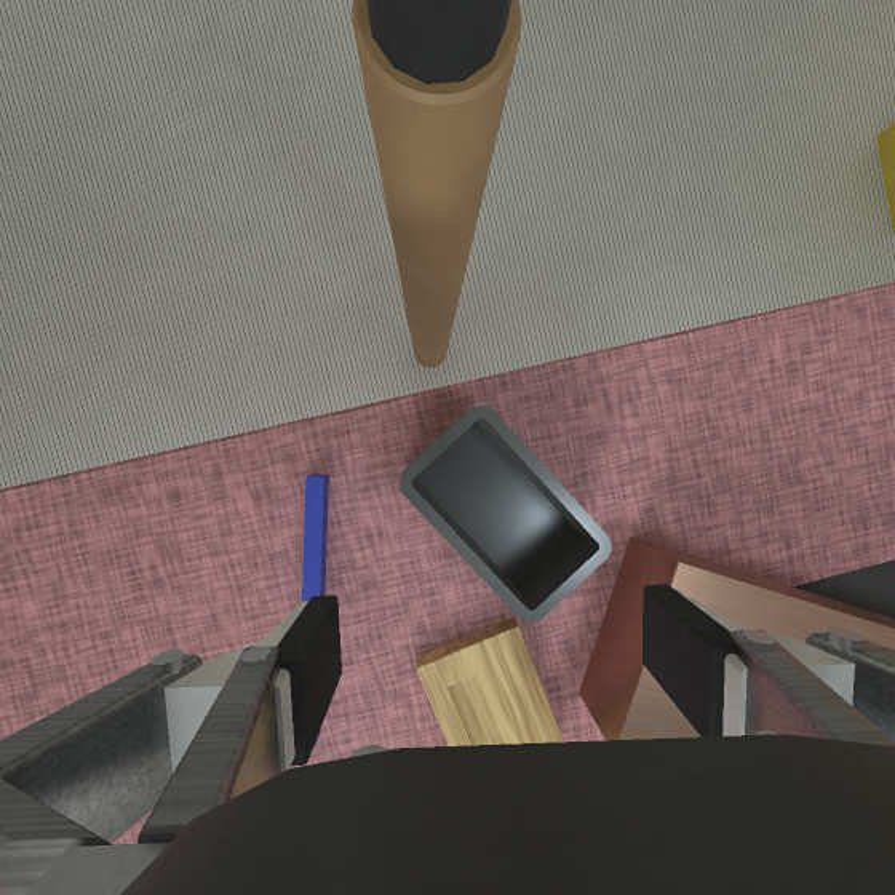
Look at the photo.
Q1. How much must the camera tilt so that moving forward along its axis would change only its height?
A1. 3 deg.

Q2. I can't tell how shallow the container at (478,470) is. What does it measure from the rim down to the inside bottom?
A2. 1.4 in.

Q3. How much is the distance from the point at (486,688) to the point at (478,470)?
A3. 5.0 in.

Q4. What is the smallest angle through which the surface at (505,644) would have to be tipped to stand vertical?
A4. 90 deg.

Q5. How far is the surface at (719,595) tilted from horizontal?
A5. 0 deg.

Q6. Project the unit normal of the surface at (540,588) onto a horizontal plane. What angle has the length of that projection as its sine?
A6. 90 deg.

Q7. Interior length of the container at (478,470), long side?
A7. 3.5 in.

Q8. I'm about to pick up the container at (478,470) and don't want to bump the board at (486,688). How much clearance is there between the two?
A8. 0.7 in.

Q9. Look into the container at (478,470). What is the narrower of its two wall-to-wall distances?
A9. 1.9 in.

